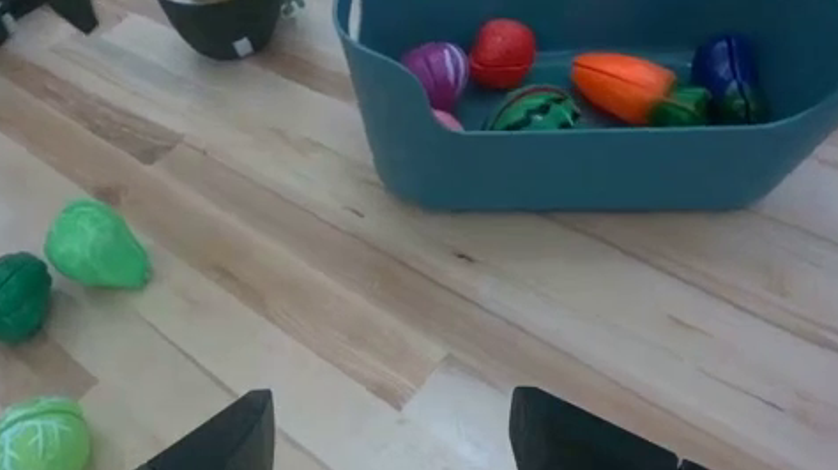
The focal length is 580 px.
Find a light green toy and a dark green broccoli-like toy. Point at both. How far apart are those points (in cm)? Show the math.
Light green toy: at (38, 446), depth: about 26.3 cm
Dark green broccoli-like toy: at (2, 290), depth: about 31.9 cm
Offset across the image: about 8.9 cm
Depth offset = 31.9 - 26.3 = 5.6 cm
Straight-line distance = sqrt(offset across the image^2 + depth offset^2) = sqrt(8.9^2 + 5.6^2) = 10.5 cm
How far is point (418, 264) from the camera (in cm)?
34.4
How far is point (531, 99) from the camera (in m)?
0.328
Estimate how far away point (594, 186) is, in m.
0.321
